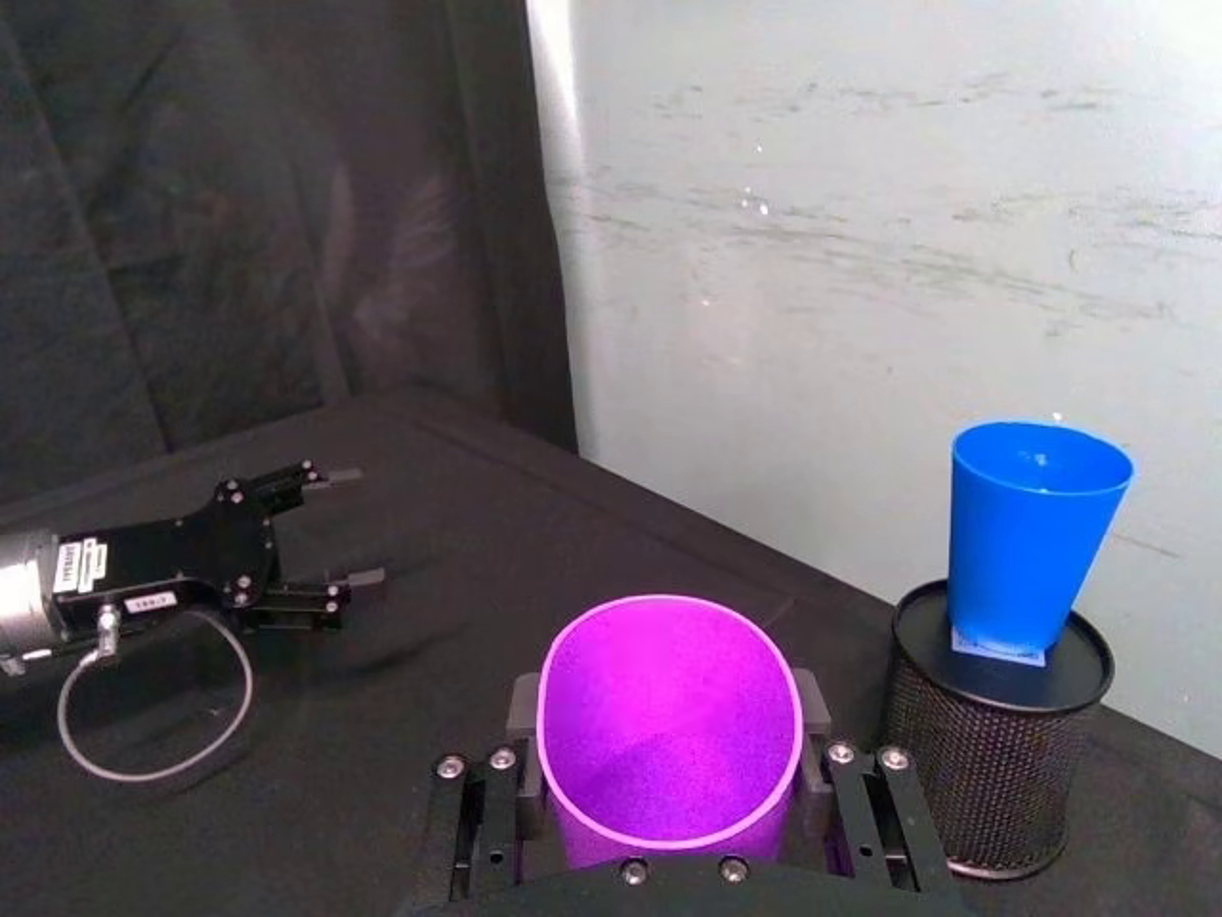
the blue cup near (1028, 554) real-world length: 9 cm
